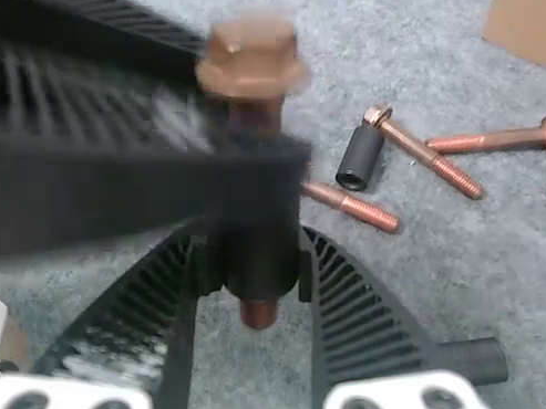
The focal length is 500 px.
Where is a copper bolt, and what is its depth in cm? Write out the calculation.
Position in the image: (378, 116)
Edge pixels: (369, 108), (482, 194)
Span in the image = √((482 − 369)² + (194 − 108)²) = 142 px
Real span ≈ 7.5 cm
Depth = focal length × real span / span in the image = 500 × 7.5 / 142 = 26.4 cm
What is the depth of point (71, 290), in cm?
23.9
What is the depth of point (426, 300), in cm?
23.2
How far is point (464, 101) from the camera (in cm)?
30.6
